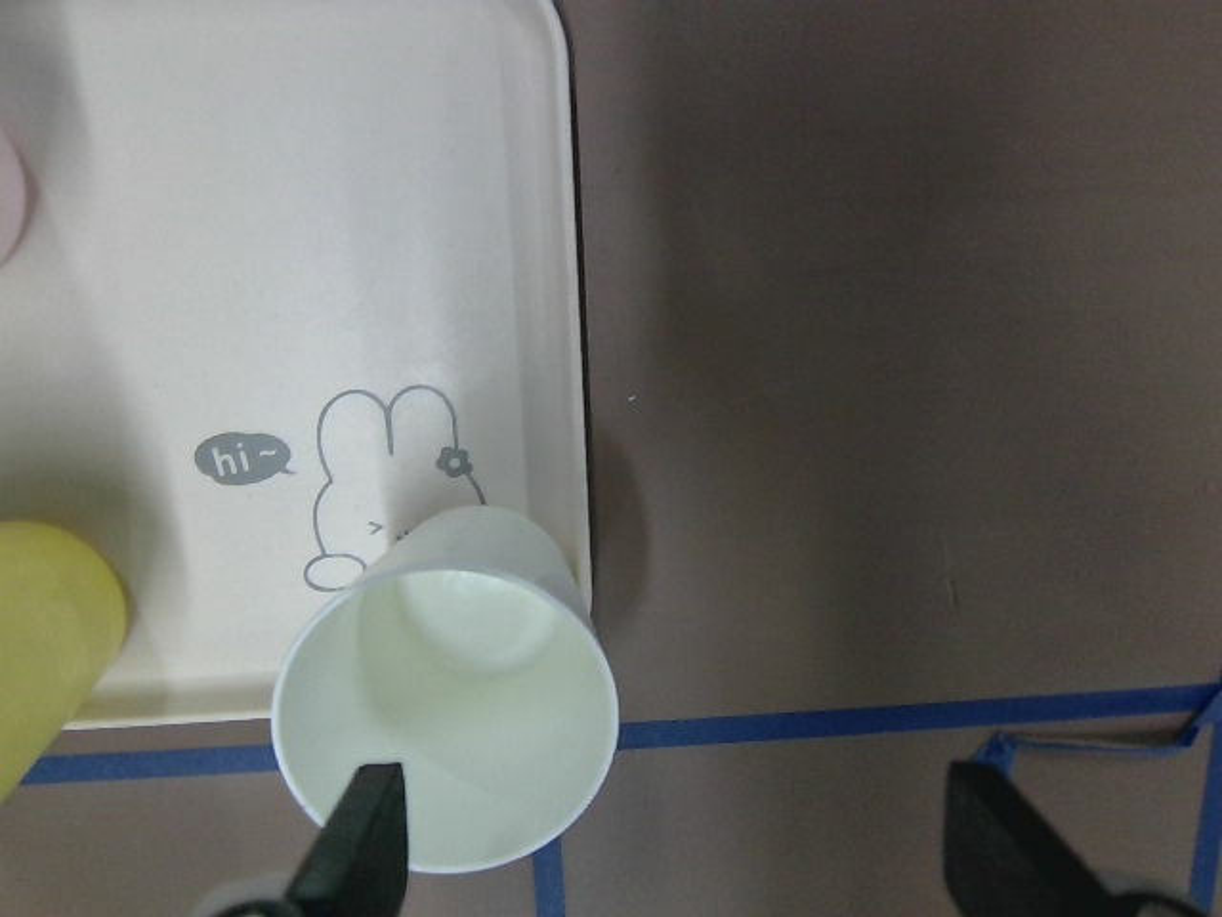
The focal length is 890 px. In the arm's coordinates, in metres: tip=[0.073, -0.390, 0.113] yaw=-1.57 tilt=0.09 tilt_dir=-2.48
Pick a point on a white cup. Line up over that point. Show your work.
White cup: at (455, 663)
Spot straight below the gripper: (633, 567)
Gap right in the image ≈ -0.058 m
Gap up in the image ≈ -0.030 m
Image right, in the arm's axes = (cos(yaw), sin(yaw)) = (cos(-1.57), sin(-1.57)) = (0.001, -1.000)
Image up, in the arm's axes = (-sin(yaw), cos(yaw)) = (1.000, 0.001)
Move = gap right × image right + gap up × image up = -0.058 × (0.001, -1.000) + (-0.030) × (1.000, 0.001) = (-0.030, 0.058) m
Target = tip + move = (0.073, -0.390) + (-0.030, 0.058) = (0.043, -0.332) m
Distance to move = √((-0.030)² + 0.058²) = 0.065 m
Already lined up (within 0.02 m)? 0.065 ≥ 0.02, so no
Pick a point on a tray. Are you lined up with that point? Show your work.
Tray: at (291, 310)
Spot straight below the gripper: (633, 567)
Gap right in the image ≈ -0.099 m
Gap up in the image ≈ 0.083 m
Image right, in the arm's axes = (cos(yaw), sin(yaw)) = (cos(-1.57), sin(-1.57)) = (0.001, -1.000)
Image up, in the arm's axes = (-sin(yaw), cos(yaw)) = (1.000, 0.001)
Move = gap right × image right + gap up × image up = -0.099 × (0.001, -1.000) + 0.083 × (1.000, 0.001) = (0.083, 0.099) m
Target = tip + move = (0.073, -0.390) + (0.083, 0.099) = (0.156, -0.291) m
Distance to move = √(0.083² + 0.099²) = 0.129 m
Lined up (within 0.02 m)? 0.129 ≥ 0.02, so no
